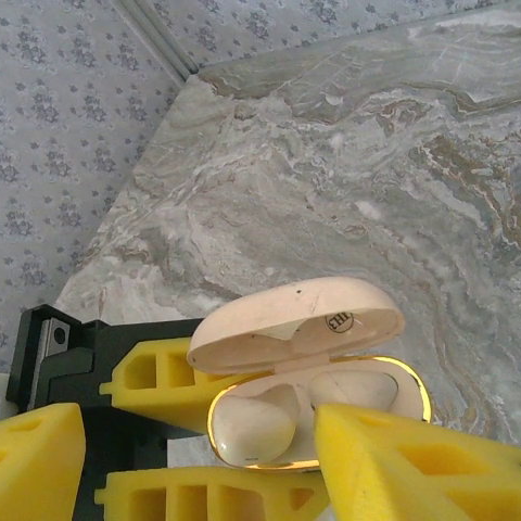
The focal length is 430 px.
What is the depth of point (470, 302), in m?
0.318
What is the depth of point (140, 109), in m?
0.783
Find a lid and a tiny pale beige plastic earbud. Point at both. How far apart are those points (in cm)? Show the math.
Lid: at (312, 319), depth ≈ 9.9 cm
Tiny pale beige plastic earbud: at (254, 428), depth ≈ 9.9 cm
Gap across the image ≈ 2.9 cm
Depth gap = 9.9 - 9.9 = 0.0 cm
Total distance = √(gap across the image² + depth gap²) = √(2.9² + 0.0²) = 2.9 cm
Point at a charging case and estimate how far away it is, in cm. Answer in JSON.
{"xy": [290, 331], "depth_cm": 9.6}
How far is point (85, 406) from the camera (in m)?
0.123
